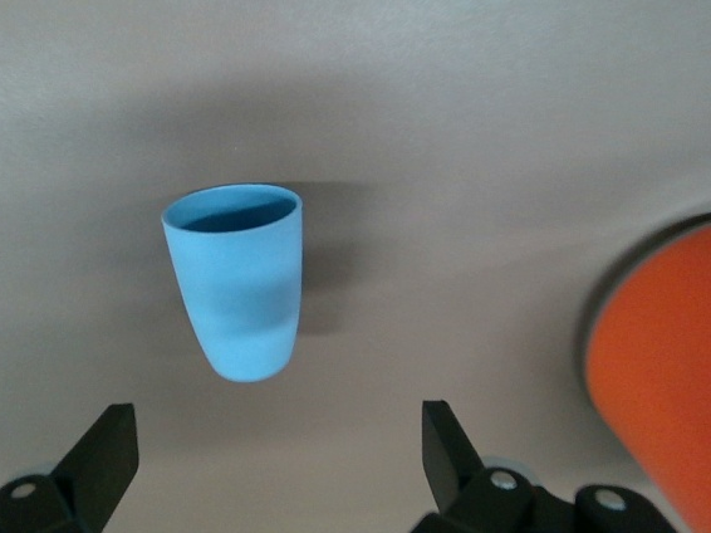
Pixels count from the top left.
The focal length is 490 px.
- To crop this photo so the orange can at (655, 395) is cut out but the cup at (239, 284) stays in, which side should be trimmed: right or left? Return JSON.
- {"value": "right"}
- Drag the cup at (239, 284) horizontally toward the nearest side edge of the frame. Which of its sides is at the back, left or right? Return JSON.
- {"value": "right"}
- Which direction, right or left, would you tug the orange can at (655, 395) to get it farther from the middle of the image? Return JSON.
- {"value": "right"}
